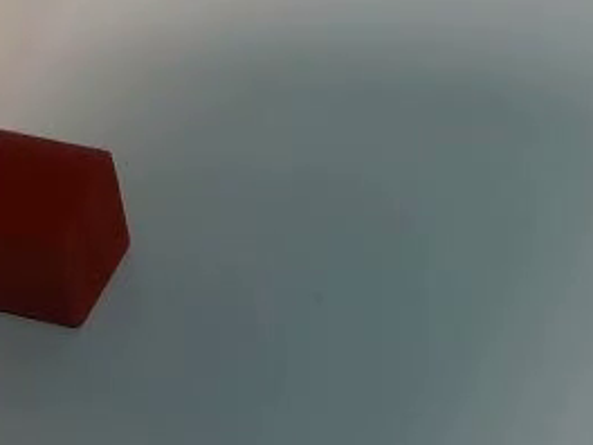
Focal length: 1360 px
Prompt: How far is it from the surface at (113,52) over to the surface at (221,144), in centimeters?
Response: 8.6 centimeters

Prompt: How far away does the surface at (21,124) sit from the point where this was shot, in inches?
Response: 24.1 inches

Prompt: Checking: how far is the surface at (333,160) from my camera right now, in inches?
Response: 23.0 inches

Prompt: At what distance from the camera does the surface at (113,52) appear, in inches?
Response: 25.5 inches

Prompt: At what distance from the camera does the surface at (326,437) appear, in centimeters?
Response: 47.6 centimeters

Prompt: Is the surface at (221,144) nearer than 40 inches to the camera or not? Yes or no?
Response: yes

